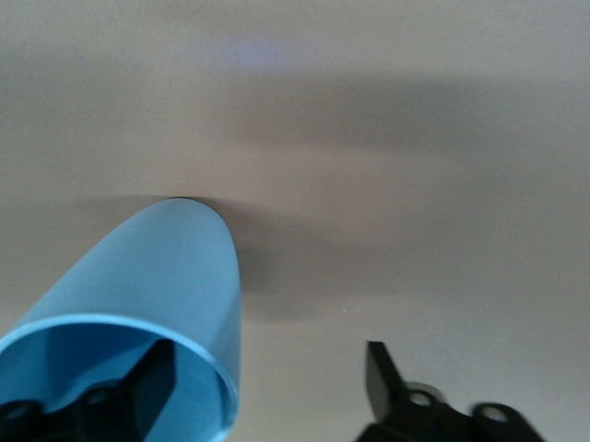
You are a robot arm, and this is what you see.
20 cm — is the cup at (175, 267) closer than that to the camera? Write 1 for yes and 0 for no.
1
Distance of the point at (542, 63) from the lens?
I'd estimate 16.6 cm.
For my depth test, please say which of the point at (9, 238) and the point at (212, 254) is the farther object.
The point at (9, 238).
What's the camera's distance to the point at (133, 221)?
Somewhere near 15.7 cm.
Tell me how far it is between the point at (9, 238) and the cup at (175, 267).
I get 13.2 cm.
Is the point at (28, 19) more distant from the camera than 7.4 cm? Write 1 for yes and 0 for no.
1
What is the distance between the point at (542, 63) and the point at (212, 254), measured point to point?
Best guess: 17.6 cm.
